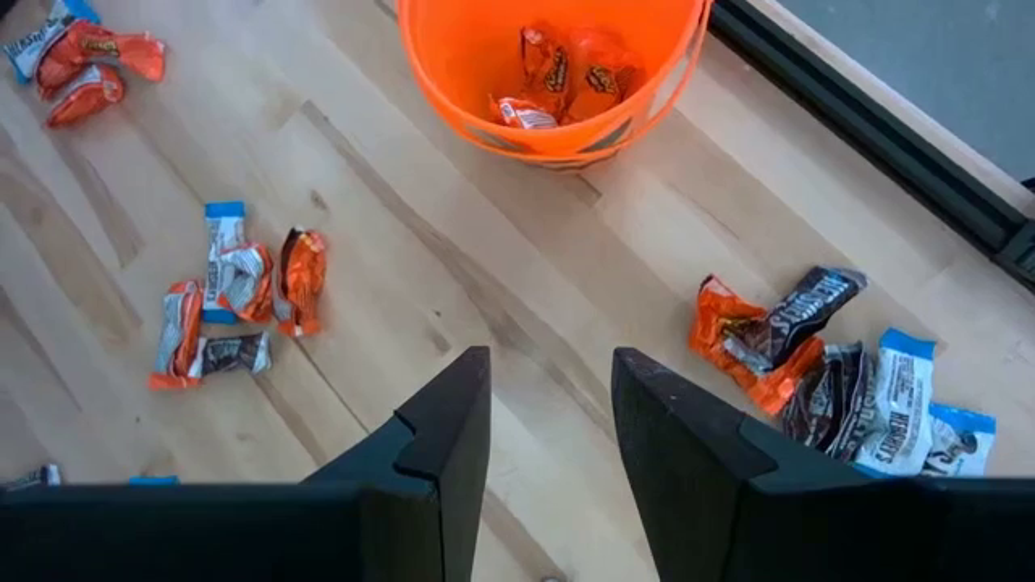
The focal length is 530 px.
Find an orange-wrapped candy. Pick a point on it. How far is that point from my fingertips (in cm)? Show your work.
Where the fingertips would meet: pixel (564, 377), depth: about 10.9 cm
Orange-wrapped candy: pixel (94, 89), depth: about 42.6 cm
Ahead = object depth - fingertip depth = 42.6 - 10.9 = 31.7 cm
Right of the fingertips: about -35.5 cm
Down from the fingertips: about -18.1 cm
Total distance = sqrt(ahead^2 + right^2 + down^2) = sqrt(31.7^2 + (-35.5)^2 + (-18.1)^2) = 50.9 cm
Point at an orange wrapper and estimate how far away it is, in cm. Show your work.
Position in the image: (303, 253)
Edge pixels: (295, 336), (304, 229)
Apparent size = sqrt((304 - 295)^2 + (336 - 229)^2) = 107 px
Physical size: about 7.6 cm
Distance from the camera = focal length * physical size / apparent size = 530 * 7.6 / 107 = 37.6 cm
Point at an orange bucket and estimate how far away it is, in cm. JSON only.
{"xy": [461, 33], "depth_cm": 31.4}
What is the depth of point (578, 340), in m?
0.34
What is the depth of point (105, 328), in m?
0.42
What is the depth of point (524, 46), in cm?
35.9
